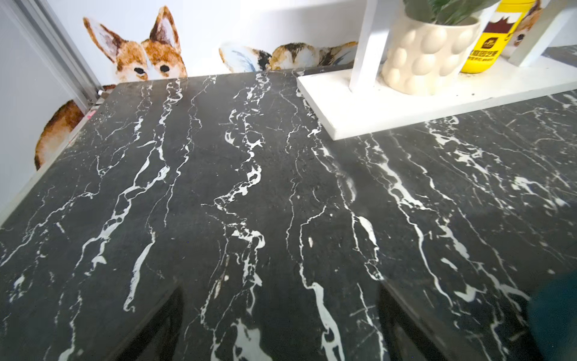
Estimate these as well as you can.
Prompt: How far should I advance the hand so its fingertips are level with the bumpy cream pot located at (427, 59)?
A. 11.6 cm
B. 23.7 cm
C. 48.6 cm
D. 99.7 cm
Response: B.

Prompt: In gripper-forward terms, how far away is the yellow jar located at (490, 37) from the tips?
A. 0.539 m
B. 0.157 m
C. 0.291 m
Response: C.

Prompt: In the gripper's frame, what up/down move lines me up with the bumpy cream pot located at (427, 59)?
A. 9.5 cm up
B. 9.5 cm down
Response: A.

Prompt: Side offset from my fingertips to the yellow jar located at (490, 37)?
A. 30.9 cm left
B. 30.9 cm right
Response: B.

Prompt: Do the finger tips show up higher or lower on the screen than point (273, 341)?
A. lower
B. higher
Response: B.

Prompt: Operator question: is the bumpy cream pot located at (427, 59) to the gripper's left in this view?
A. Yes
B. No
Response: B.

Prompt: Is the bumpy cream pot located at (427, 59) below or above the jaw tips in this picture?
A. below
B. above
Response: B.

